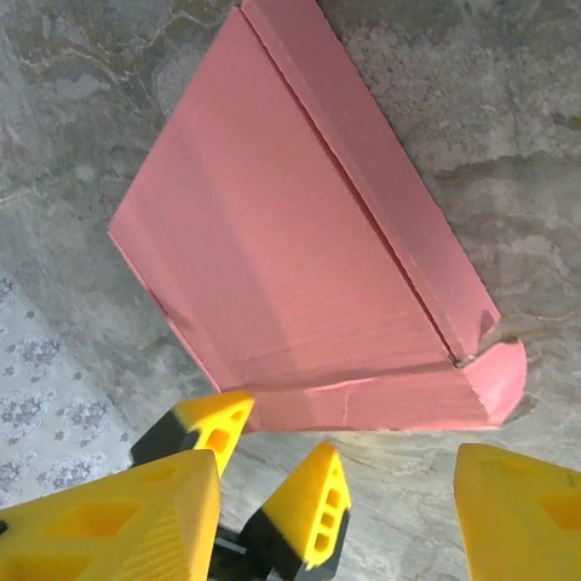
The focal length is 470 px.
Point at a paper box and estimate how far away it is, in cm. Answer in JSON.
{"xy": [288, 241], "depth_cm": 18.0}
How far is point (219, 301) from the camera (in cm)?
24.0
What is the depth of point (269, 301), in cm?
21.3
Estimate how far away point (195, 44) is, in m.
0.199
